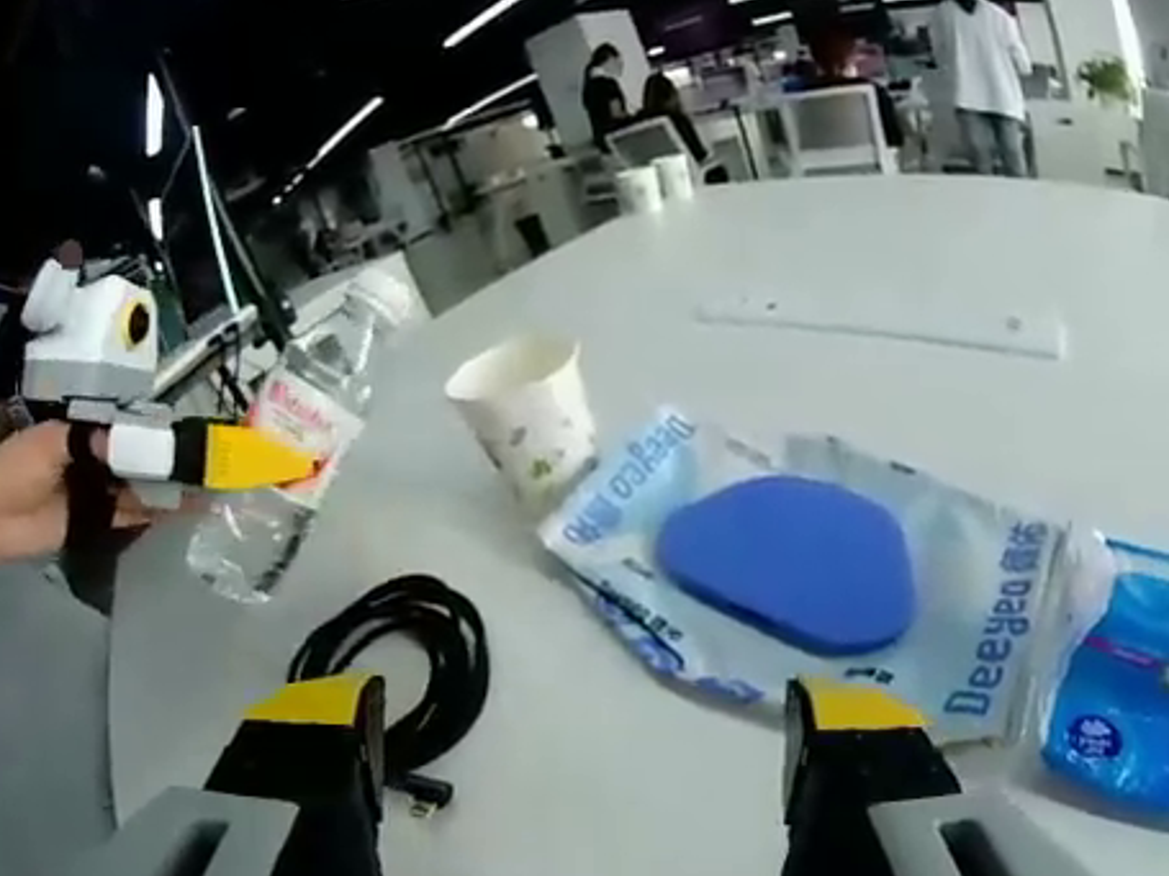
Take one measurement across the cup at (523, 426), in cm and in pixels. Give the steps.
Physical size ~ 5.5 cm
Endpoints: (487, 451), (581, 388)
Size in the image = sqrt((581 - 487)**2 + (451 - 388)**2) = 113 px
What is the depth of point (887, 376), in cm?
28.6
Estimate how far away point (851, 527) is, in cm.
19.4
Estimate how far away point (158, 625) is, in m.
0.325
